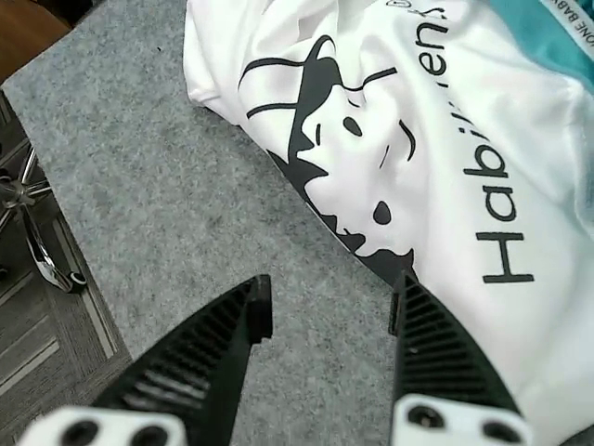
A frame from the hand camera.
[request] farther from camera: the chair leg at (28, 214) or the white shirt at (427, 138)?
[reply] The chair leg is the farther one.
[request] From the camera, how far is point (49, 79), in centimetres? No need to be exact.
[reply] Roughly 32 centimetres.
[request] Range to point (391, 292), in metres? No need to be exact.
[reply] Roughly 0.20 metres from the viewpoint.
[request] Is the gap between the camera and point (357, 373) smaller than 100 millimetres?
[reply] nope
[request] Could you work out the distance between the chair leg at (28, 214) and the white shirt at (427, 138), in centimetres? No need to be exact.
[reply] Looks like 158 centimetres.
